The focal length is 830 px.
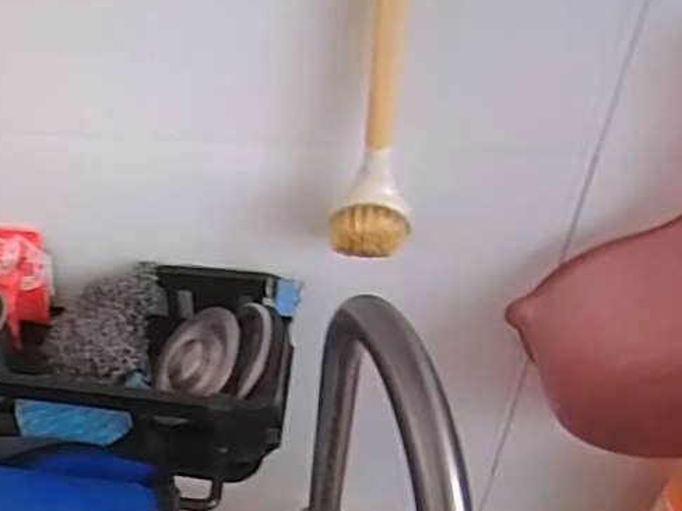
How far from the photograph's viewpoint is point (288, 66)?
466mm

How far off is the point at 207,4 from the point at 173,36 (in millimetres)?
28

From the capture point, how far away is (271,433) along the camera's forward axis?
536mm

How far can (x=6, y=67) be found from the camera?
483mm

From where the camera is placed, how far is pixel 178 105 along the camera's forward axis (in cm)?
49.3

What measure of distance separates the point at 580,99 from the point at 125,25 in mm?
251

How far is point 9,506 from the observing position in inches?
19.33

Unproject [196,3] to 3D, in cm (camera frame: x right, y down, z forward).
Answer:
(-8.0, -13.3, 45.0)

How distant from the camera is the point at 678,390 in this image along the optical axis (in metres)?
0.492

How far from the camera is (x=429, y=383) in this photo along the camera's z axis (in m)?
0.355

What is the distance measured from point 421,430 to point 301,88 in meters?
0.216

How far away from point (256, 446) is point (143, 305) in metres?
0.127

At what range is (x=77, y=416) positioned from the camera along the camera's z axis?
1.705 ft

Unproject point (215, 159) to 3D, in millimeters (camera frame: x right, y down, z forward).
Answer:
(-80, -58, 515)

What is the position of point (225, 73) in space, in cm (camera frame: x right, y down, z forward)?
(-6.8, -10.1, 47.4)

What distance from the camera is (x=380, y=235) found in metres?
0.493
